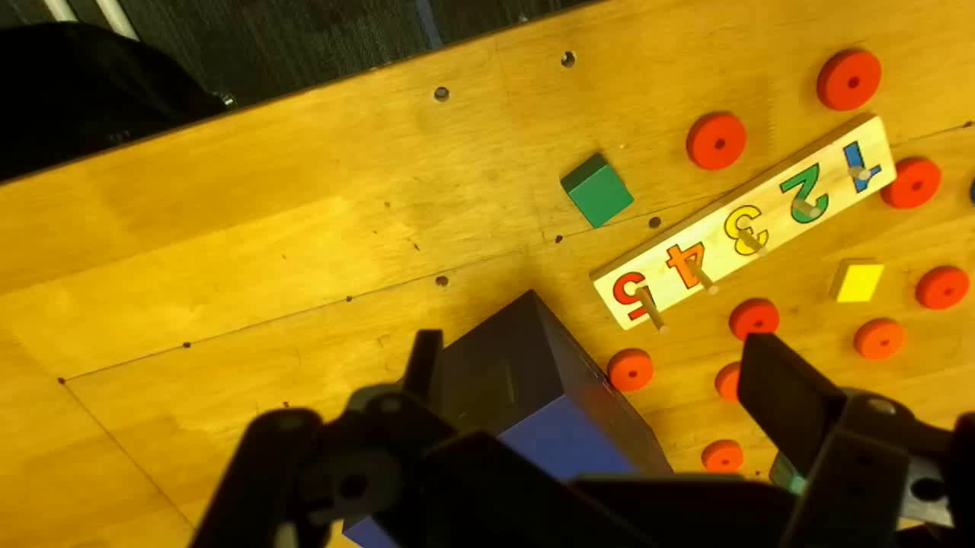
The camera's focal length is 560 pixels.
**If a printed copy of the photo were rotated by 180 degrees once, where would the yellow block at pixel 858,275 be, left or right?**
Left

**Suppose the image is mirrored across its horizontal midline. Is the numbered peg board at pixel 813,177 then left or right of centre?**
Right

**Which image direction, left or right, takes a centred tool away from the yellow block at pixel 858,275?**
Left

**Which vertical edge of the picture, right or left, is furthest from the numbered peg board at pixel 813,177?**
Left

